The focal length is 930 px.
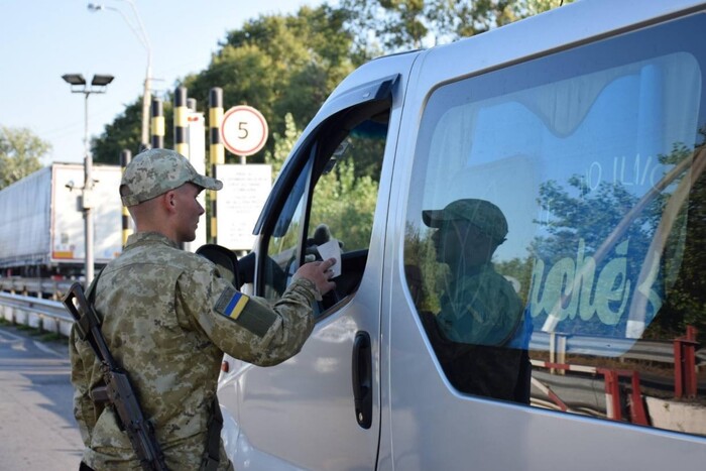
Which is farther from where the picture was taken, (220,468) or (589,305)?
(220,468)

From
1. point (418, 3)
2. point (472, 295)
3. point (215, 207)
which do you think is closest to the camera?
point (472, 295)

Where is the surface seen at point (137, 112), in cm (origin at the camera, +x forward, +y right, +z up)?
(5153, -1197, 684)

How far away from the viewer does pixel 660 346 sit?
6.00 feet

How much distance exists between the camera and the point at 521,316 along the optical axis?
7.27 feet

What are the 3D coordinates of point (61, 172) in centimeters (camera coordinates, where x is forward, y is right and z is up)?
(2875, -906, 194)

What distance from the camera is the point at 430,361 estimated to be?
2.42m

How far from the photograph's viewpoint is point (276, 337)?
2.55m

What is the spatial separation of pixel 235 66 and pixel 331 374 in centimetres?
4474

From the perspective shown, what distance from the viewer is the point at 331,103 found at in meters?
3.24

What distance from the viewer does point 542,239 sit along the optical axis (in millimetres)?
2191

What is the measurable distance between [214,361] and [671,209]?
4.64ft

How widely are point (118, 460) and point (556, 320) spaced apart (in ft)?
4.27

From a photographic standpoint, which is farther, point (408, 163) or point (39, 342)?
point (39, 342)

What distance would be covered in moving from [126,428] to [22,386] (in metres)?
8.23

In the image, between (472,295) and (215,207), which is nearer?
(472,295)

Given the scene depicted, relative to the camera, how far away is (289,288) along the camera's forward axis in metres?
2.71

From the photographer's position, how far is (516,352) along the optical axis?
221 centimetres

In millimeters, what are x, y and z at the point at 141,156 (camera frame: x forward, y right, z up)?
(2715, -619, 230)

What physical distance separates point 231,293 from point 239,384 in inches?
42.7

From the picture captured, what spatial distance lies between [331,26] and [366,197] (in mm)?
29374

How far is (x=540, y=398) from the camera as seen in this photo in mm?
2092

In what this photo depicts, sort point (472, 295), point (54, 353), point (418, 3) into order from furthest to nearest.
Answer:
point (418, 3), point (54, 353), point (472, 295)
